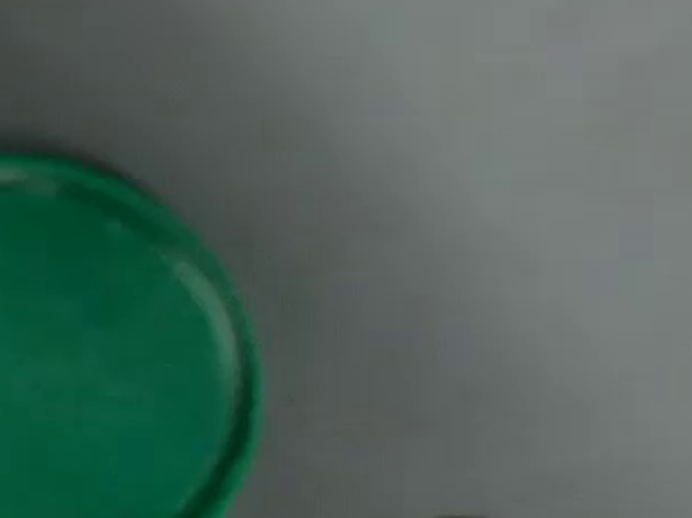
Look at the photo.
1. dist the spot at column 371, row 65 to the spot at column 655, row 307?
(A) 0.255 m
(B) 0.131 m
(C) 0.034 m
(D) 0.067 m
(D) 0.067 m
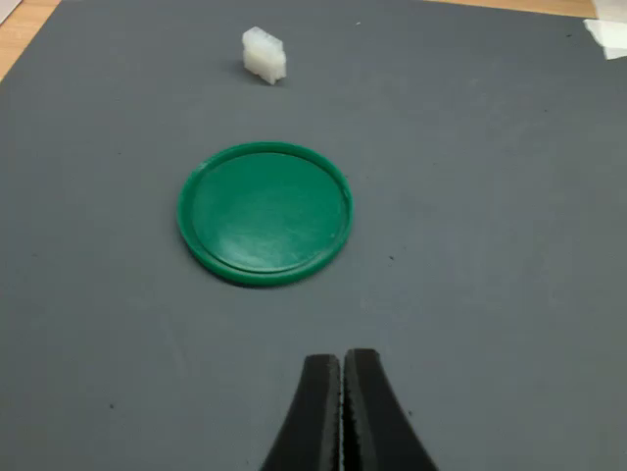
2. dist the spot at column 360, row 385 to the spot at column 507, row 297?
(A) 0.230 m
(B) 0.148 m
(B) 0.148 m
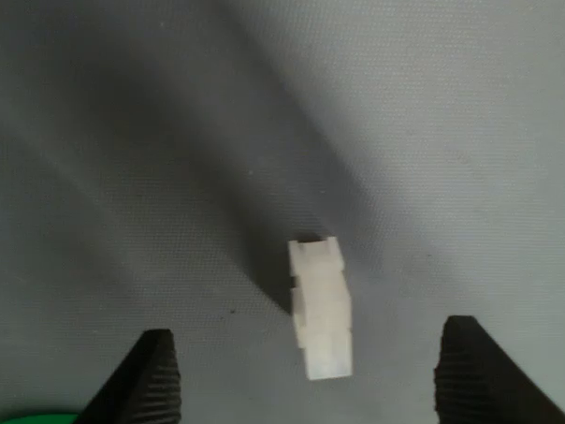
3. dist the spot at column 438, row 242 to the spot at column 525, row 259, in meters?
0.024 m
